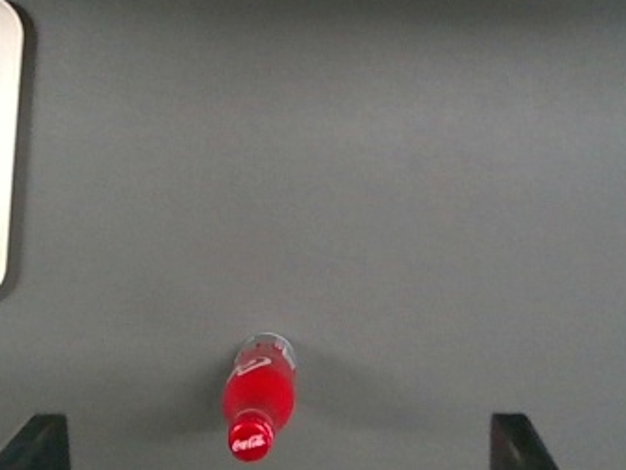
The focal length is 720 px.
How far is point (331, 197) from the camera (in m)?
0.62
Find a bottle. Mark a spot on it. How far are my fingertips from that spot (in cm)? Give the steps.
Where the fingertips would meet: pixel (271, 427), depth ≈ 15.5 cm
Bottle: pixel (260, 385), depth ≈ 49.9 cm
Ahead = object depth − fingertip depth = 49.9 − 15.5 = 34.4 cm
Right of the fingertips ≈ -2.9 cm
Down from the fingertips ≈ 8.9 cm
Distance = √(ahead² + right² + down²) = √(34.4² + (-2.9)² + 8.9²) = 35.7 cm
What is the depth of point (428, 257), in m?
0.62
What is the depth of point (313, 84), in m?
0.62
